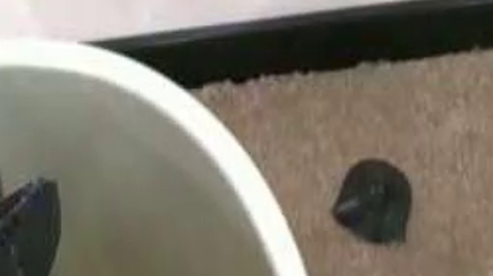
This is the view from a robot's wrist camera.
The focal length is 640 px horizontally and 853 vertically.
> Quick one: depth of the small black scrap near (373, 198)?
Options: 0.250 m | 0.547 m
0.547 m
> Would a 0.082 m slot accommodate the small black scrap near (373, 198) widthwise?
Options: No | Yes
Yes
